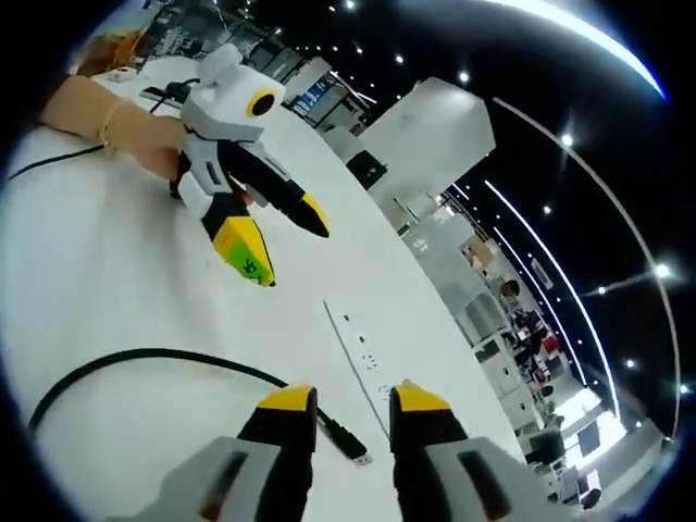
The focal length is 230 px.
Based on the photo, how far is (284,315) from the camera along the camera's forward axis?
21.5 cm

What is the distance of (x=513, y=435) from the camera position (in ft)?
1.637

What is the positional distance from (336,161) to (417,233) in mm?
555

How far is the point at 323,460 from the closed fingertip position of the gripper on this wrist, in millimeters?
96

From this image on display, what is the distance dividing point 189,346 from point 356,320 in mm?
211

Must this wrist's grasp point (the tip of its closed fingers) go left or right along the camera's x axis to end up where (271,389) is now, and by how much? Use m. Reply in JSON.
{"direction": "left", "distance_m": 0.073}

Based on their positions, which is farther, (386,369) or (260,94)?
(386,369)

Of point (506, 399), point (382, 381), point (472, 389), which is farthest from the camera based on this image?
point (506, 399)

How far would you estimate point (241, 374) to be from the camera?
0.144 metres

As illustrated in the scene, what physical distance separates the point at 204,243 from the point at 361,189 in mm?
872

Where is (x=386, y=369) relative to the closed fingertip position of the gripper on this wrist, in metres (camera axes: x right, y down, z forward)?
(0.034, 0.066, 0.150)

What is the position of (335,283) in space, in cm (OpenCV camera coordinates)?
(-2.2, 1.1, 32.3)

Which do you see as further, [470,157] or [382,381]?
[470,157]

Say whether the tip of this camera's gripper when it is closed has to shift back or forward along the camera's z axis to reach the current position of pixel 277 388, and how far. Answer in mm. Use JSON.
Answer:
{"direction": "forward", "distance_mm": 32}

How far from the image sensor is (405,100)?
95.49 inches

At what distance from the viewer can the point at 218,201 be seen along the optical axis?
12.5cm

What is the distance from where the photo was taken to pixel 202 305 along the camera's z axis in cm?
15.4

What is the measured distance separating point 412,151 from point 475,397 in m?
2.554

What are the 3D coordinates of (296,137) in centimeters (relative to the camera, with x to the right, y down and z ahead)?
(-22.0, -55.0, 78.1)

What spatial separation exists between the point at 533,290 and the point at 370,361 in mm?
6138

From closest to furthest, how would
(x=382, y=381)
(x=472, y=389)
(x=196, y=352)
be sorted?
(x=196, y=352) → (x=382, y=381) → (x=472, y=389)

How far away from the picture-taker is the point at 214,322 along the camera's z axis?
6.06 inches

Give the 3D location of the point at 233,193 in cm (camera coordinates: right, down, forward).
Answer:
(-8.2, -5.7, 13.7)

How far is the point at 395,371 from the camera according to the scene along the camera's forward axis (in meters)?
0.288

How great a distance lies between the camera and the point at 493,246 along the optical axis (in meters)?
5.072

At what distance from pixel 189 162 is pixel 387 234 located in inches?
27.33
